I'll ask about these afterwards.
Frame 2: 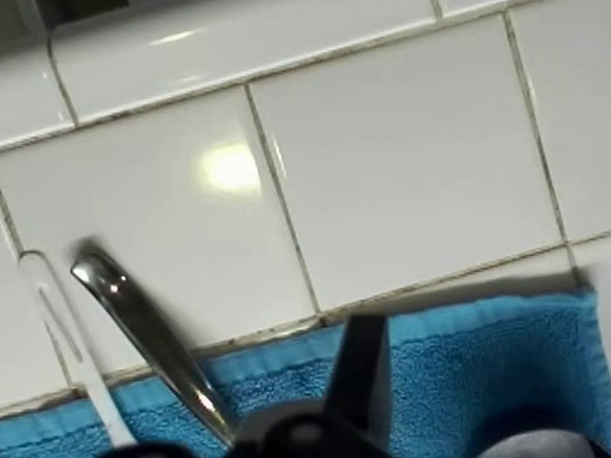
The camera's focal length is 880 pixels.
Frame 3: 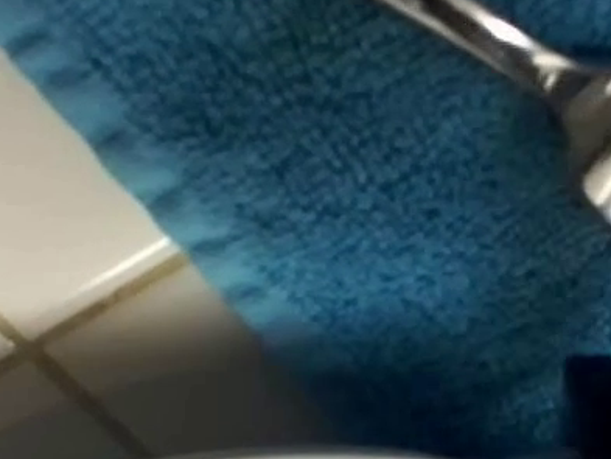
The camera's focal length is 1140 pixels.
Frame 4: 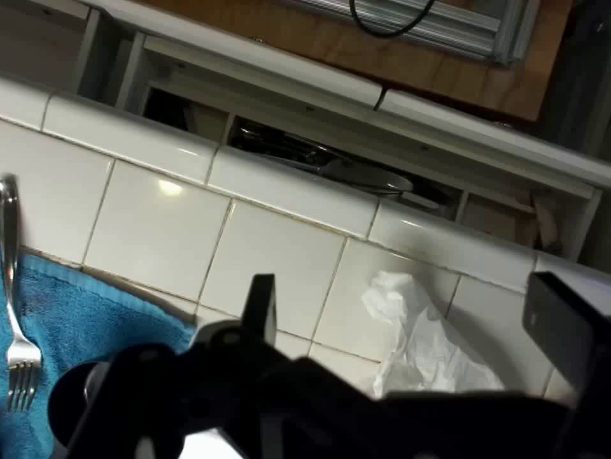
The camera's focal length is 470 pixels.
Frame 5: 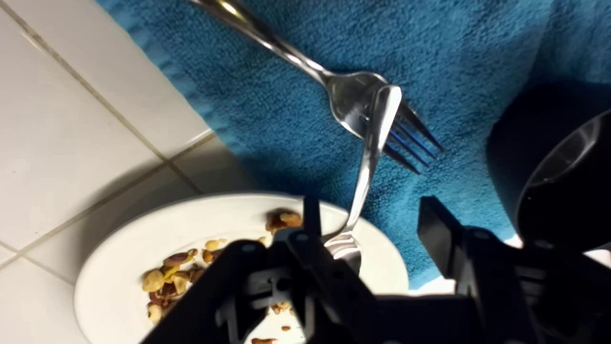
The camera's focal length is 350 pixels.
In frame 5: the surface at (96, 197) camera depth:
18.9 centimeters
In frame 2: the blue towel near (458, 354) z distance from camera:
37.8 centimeters
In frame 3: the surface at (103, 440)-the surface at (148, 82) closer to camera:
the surface at (148, 82)
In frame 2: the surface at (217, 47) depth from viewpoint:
37.5 centimeters
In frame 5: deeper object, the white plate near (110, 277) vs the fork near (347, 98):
the white plate
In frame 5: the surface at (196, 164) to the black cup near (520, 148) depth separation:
2.5 centimeters
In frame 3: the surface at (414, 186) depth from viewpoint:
16.6 centimeters
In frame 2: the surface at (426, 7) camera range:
36.2 centimeters
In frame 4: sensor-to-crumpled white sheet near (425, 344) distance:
41.5 centimeters
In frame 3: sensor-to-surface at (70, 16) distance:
15.4 centimeters
